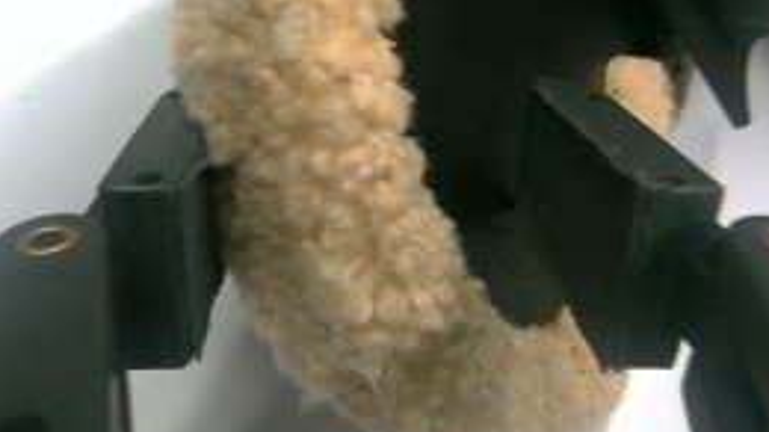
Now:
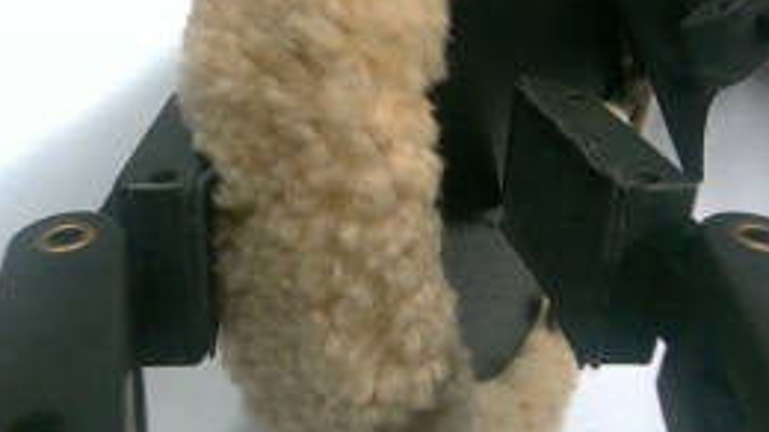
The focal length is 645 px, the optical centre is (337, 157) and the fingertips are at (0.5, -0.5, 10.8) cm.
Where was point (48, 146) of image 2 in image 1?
[62, 75]
